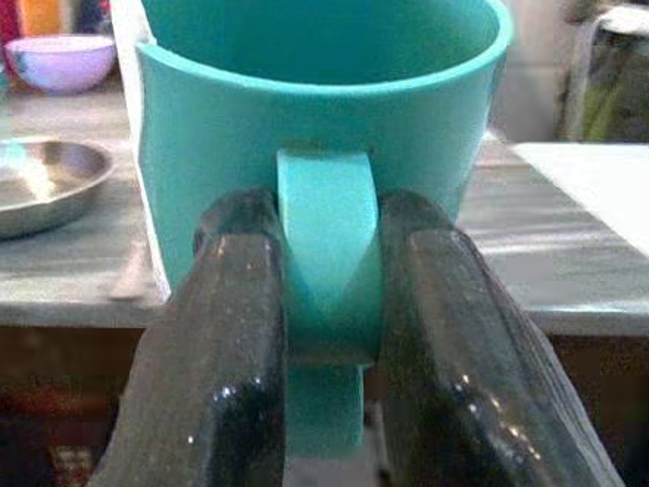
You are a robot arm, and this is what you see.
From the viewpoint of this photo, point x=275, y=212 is 8.7 cm away.
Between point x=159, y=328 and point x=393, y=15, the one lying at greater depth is point x=393, y=15.
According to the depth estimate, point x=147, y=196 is 12.3 cm from the camera.
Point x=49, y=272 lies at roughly 34.0 cm from the camera.
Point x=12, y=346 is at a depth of 33.8 cm.
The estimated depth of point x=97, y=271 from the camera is 34.4 cm.
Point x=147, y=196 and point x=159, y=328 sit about 6.5 cm from each other.
